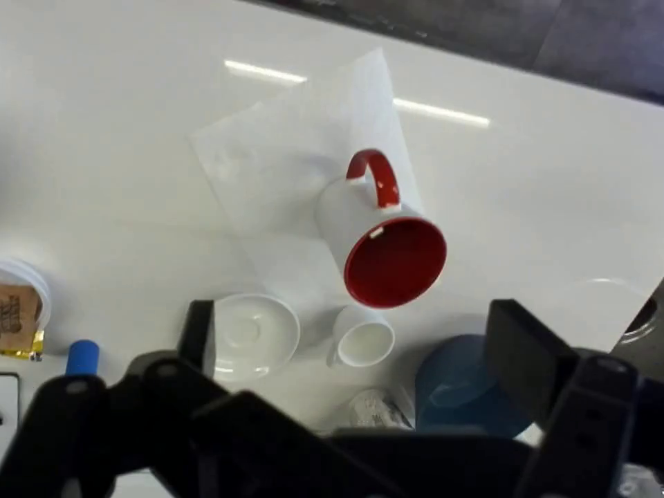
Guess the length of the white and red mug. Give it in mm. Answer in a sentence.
Lengthwise, the white and red mug comes in at around 125 mm.
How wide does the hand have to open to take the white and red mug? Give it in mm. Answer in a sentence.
From the image, the width of the white and red mug is estimated at 73 mm.
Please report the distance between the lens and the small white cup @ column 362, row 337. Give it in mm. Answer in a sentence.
Along the camera's viewing axis, the small white cup @ column 362, row 337 is 548 mm out.
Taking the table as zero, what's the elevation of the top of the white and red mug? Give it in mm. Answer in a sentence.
Measured up from the table, the highest point of the white and red mug is at 108 mm.
